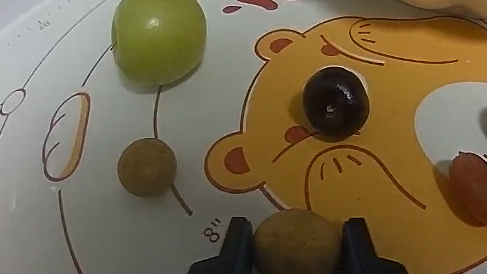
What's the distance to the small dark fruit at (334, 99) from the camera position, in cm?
14.6 cm
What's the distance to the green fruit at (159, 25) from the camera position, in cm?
15.6 cm
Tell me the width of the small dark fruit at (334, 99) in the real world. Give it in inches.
1.0 in
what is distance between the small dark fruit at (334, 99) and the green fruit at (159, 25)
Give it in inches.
3.2 in
